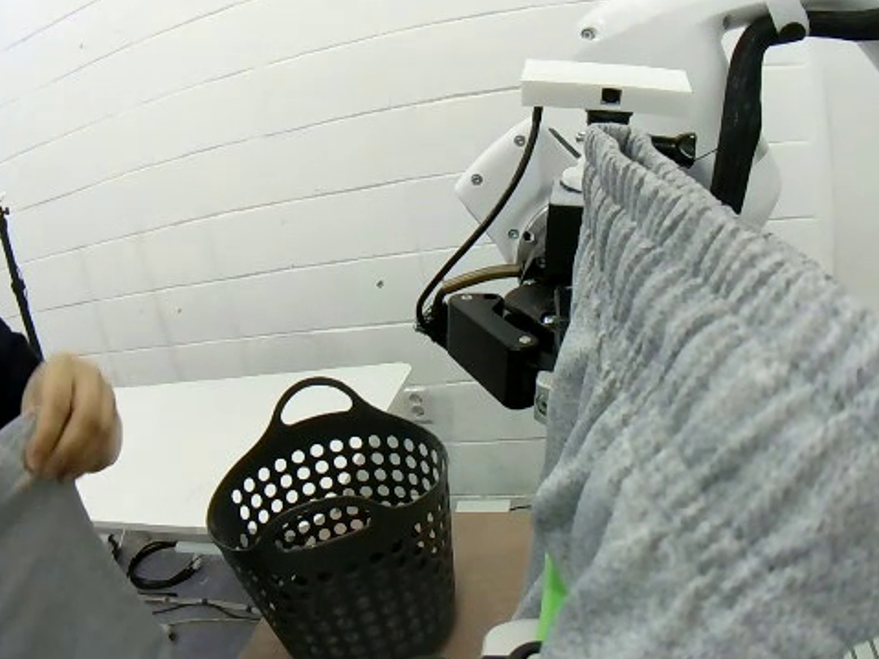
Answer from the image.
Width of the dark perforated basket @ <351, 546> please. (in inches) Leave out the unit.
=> 10.6
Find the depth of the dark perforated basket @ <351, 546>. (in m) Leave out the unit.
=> 0.528
